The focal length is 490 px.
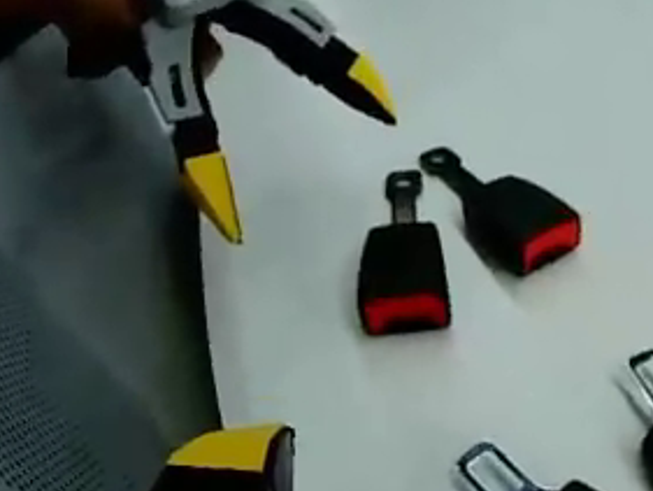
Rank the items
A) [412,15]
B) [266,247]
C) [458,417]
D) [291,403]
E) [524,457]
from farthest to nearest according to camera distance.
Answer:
[412,15] → [266,247] → [291,403] → [458,417] → [524,457]

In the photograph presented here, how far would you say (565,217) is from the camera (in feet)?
0.91

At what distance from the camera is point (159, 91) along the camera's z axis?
26.7 cm

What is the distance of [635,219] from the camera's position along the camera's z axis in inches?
11.69

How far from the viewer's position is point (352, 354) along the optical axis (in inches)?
10.93

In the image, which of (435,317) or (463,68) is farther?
(463,68)

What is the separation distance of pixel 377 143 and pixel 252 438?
1.214ft

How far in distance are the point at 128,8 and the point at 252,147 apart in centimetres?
22.9

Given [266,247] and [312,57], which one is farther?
[266,247]

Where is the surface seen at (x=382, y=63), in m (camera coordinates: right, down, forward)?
(0.061, -0.222, 0.579)

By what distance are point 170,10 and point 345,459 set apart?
24.6 cm

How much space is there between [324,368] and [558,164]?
24.8 centimetres

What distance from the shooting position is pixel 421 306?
0.860 feet

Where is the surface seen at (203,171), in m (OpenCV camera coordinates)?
(-0.071, -0.039, 0.273)

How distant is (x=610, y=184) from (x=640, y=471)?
230 millimetres

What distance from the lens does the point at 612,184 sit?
329 millimetres

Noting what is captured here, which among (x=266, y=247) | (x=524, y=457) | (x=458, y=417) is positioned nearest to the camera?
(x=524, y=457)

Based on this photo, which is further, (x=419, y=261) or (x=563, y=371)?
(x=419, y=261)

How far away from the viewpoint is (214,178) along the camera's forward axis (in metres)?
0.27

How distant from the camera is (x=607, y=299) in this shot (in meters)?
0.26

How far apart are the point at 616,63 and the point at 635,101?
106 mm

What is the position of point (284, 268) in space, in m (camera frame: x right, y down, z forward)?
(-0.030, 0.016, 0.343)

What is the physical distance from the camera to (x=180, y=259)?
386 millimetres
